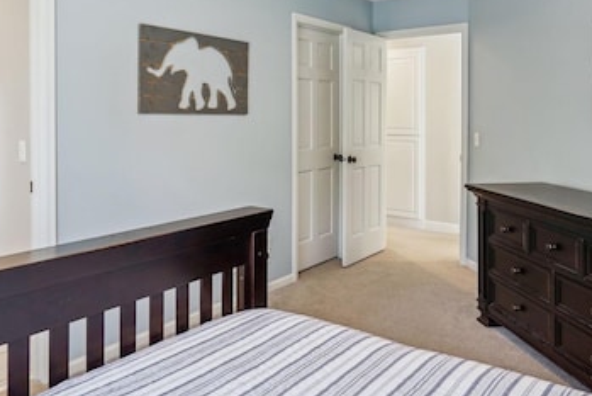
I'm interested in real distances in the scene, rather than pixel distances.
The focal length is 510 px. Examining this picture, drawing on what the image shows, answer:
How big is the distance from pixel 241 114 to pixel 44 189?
1.44 metres

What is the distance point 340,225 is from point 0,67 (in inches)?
117

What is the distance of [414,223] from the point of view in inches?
246

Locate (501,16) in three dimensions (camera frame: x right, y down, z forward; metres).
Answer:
(1.56, -1.39, 3.79)

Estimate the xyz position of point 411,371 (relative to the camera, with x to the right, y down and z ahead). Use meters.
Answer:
(0.28, 0.41, 1.30)

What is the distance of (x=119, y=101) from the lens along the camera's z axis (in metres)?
2.65

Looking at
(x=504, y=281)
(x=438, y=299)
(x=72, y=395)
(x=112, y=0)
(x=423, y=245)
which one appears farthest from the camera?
(x=423, y=245)

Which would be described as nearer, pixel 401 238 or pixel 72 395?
pixel 72 395

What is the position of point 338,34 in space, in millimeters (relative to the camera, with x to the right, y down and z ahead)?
(382, -1485, 4455)

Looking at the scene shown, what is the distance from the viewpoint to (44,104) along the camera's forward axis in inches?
92.4

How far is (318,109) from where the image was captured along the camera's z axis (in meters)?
4.33

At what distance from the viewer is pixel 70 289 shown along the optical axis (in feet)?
4.22

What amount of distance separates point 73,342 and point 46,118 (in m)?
1.15

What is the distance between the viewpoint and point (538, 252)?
276cm

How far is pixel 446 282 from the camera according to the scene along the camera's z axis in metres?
4.20

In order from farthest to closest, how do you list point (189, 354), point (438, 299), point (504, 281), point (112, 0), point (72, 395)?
point (438, 299) > point (504, 281) > point (112, 0) > point (189, 354) > point (72, 395)

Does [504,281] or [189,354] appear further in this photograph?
[504,281]

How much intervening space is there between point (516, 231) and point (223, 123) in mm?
1891

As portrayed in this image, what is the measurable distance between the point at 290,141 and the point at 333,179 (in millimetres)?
864

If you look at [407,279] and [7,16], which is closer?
[7,16]

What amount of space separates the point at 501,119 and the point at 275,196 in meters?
1.83

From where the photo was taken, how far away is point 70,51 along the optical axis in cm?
239

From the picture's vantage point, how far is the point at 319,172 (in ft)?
14.6
